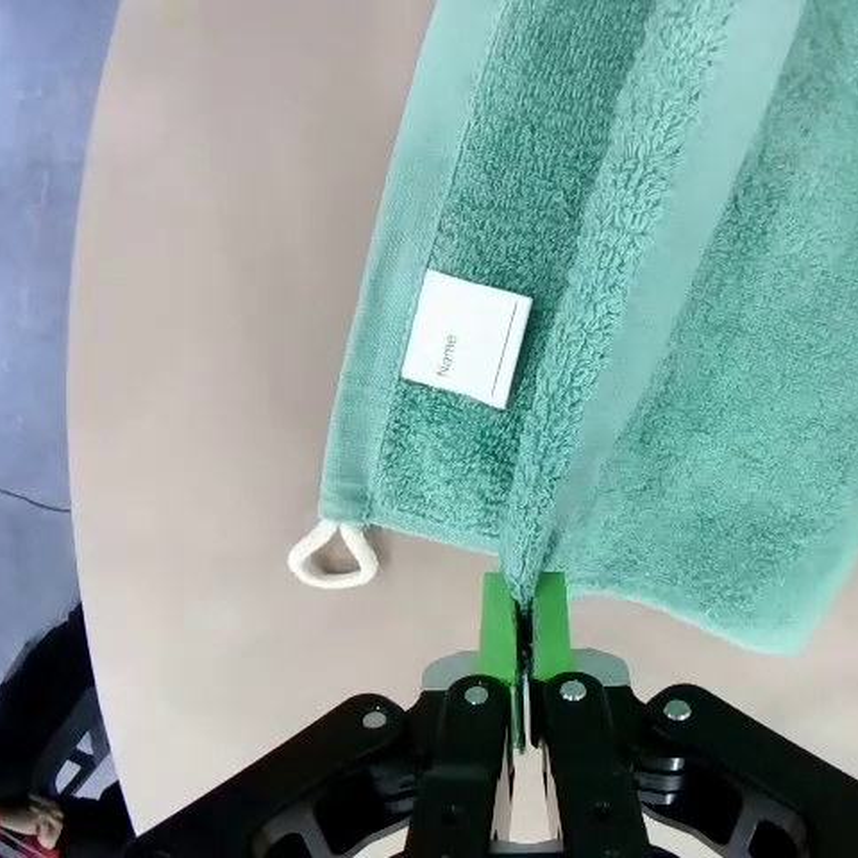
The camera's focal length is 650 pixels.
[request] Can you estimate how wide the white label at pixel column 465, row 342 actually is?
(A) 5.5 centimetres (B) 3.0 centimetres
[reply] B
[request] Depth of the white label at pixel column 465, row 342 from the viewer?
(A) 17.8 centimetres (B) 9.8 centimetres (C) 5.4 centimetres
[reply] A
